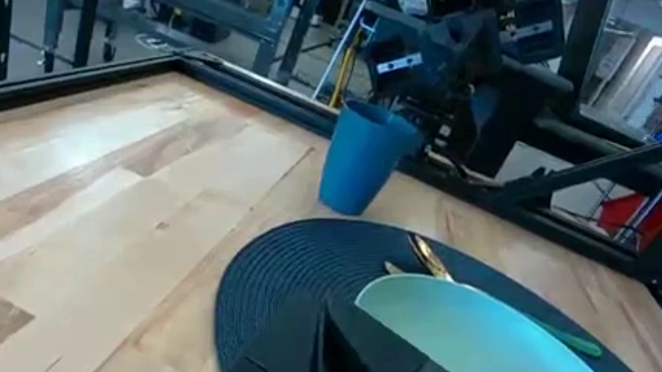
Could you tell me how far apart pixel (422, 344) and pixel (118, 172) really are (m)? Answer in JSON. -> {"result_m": 0.266}
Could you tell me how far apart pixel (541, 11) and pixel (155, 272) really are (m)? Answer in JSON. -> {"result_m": 0.443}
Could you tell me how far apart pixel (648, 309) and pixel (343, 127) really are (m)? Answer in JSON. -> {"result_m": 0.463}
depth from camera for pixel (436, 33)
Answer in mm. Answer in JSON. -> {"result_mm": 539}
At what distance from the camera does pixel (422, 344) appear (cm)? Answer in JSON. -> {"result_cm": 34.4}
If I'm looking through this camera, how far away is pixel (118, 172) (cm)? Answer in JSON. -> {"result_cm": 39.0}
